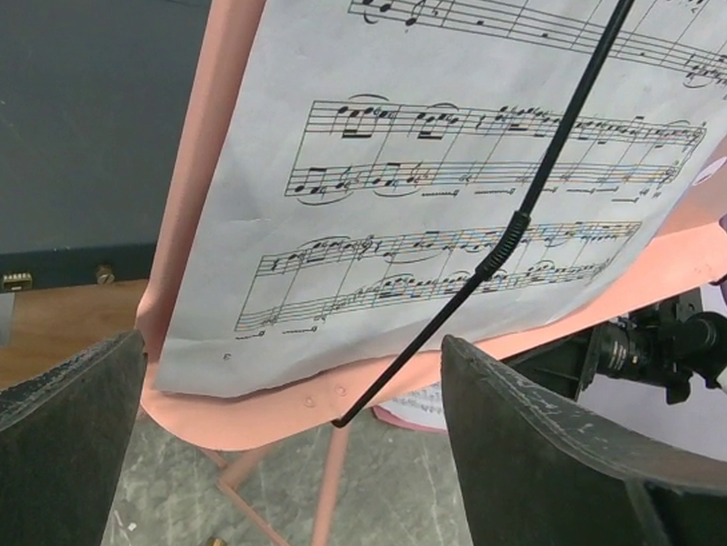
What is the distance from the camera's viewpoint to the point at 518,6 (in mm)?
127

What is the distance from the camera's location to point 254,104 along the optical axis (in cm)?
11.0

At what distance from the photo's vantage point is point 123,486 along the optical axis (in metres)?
0.539

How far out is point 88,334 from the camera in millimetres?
600

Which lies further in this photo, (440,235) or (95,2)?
(95,2)

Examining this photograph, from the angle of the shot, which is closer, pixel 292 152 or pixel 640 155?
pixel 292 152

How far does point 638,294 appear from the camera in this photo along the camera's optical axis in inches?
12.65

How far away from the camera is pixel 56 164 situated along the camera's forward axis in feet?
1.104

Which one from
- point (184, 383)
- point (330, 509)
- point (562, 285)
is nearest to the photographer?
point (184, 383)

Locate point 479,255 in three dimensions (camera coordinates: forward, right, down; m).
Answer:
(0.196, 0.038, -0.006)

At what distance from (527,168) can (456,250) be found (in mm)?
32

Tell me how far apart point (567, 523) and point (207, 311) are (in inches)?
3.91

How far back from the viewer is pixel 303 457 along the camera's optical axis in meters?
0.662

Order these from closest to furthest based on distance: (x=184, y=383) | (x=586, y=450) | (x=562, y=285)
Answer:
(x=586, y=450) → (x=184, y=383) → (x=562, y=285)

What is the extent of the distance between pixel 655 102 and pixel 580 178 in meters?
0.031

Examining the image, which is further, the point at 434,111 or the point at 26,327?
the point at 26,327

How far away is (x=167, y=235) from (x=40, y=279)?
0.752 feet

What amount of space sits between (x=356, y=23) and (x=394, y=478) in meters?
0.671

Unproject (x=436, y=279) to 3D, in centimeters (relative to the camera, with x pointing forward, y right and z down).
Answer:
(19.0, 2.3, 0.2)

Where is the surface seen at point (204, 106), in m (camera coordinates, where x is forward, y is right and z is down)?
(0.111, -0.031, -0.033)

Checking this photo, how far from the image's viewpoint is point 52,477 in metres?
0.093

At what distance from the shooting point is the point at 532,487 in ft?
0.291

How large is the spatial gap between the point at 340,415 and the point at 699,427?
0.771 meters
